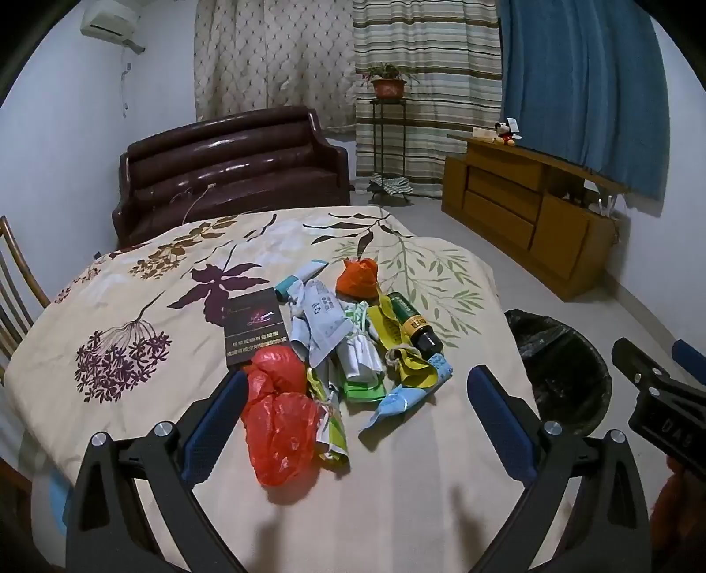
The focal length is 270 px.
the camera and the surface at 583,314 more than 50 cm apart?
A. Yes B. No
A
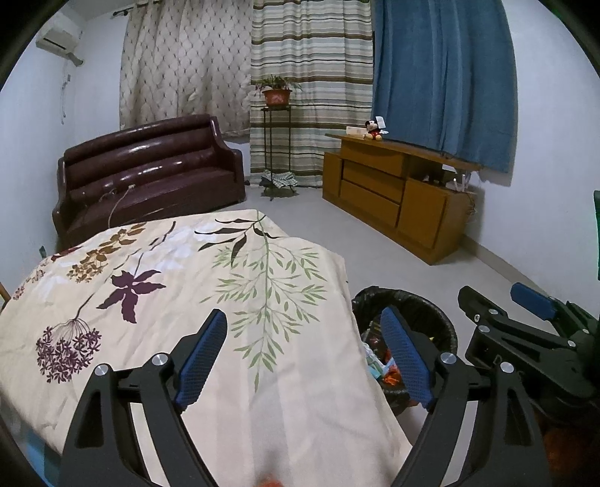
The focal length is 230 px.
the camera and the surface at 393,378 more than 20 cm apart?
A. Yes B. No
A
